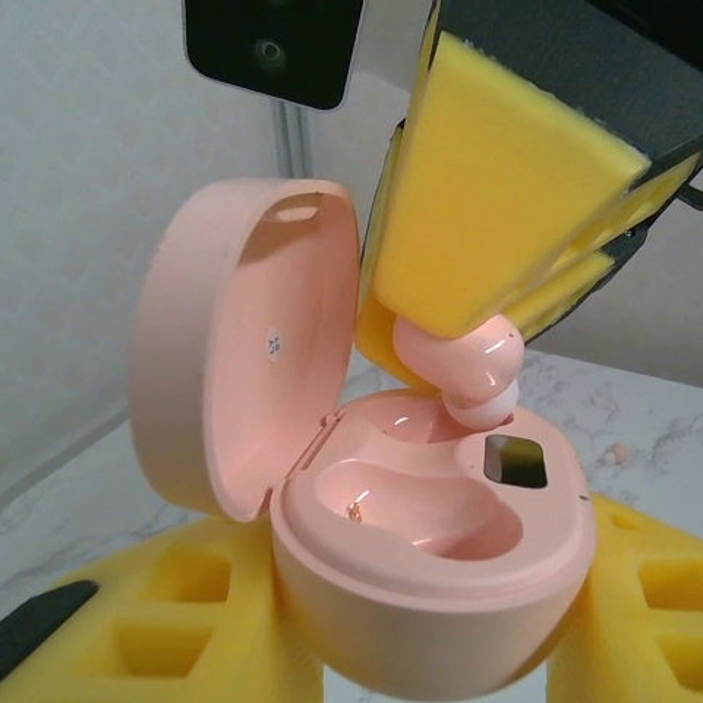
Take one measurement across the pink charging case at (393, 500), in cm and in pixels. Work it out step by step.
Physical span: about 5.8 cm
Endpoints: (163, 242), (538, 663)
Span in pixels = sqrt((538 - 163)^2 + (663 - 242)^2) = 564 px
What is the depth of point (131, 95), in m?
0.551
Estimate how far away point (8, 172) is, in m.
0.464
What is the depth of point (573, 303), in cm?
12.9
